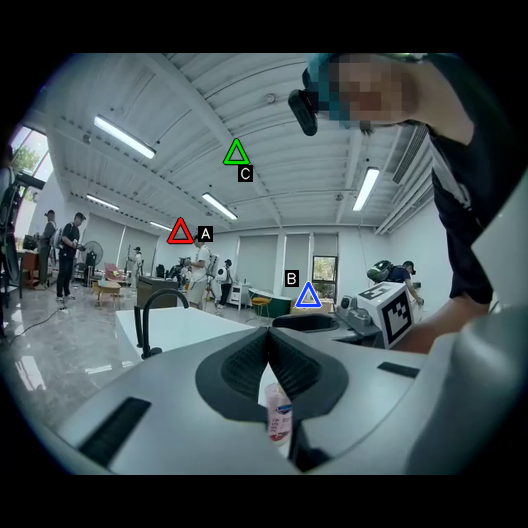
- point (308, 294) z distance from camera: 3.5 meters
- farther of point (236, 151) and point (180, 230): point (180, 230)
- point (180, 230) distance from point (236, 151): 4.6 meters
